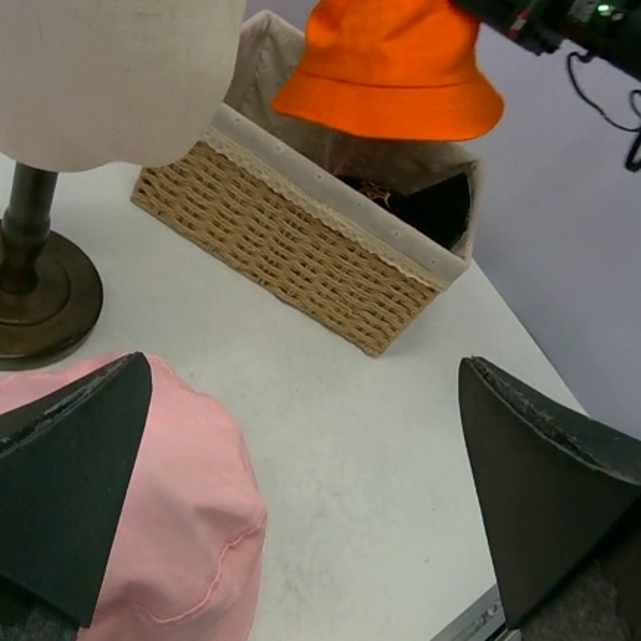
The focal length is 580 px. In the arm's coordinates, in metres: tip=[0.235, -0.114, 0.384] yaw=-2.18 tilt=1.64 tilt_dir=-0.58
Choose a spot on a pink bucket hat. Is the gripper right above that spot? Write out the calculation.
Pink bucket hat: pixel (183, 571)
Going straight down, the gripper lands at: (158, 535)
Error right in the image ≈ 0.015 m
Error up in the image ≈ -0.008 m
Image right, in the arm's axes = (cos(yaw), sin(yaw)) = (cos(-2.18), sin(-2.18)) = (-0.572, -0.820)
Image up, in the arm's axes = (-sin(yaw), cos(yaw)) = (0.820, -0.572)
Move = error right · image right + error up · image up = 0.015 · (-0.572, -0.820) + (-0.008) · (0.820, -0.572) = (-0.015, -0.008) m
Goal = tip + move = (0.235, -0.114) + (-0.015, -0.008) = (0.220, -0.122) m
Length of the move = √((-0.015)² + (-0.008)²) = 0.017 m
Lined up (within 0.02 m)? 0.017 < 0.02, so yes
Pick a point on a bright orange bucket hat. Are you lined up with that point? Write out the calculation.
Bright orange bucket hat: pixel (389, 71)
Going straight down, the gripper lands at: (158, 535)
Error right in the image ≈ 0.108 m
Error up in the image ≈ 0.424 m
Image right, in the arm's axes = (cos(yaw), sin(yaw)) = (cos(-2.18), sin(-2.18)) = (-0.572, -0.820)
Image up, in the arm's axes = (-sin(yaw), cos(yaw)) = (0.820, -0.572)
Move = error right · image right + error up · image up = 0.108 · (-0.572, -0.820) + 0.424 · (0.820, -0.572) = (0.286, -0.331) m
Goal = tip + move = (0.235, -0.114) + (0.286, -0.331) = (0.521, -0.445) m
Length of the move = √(0.286² + (-0.331)²) = 0.437 m
Lined up (within 0.02 m)? 0.437 ≥ 0.02, so no
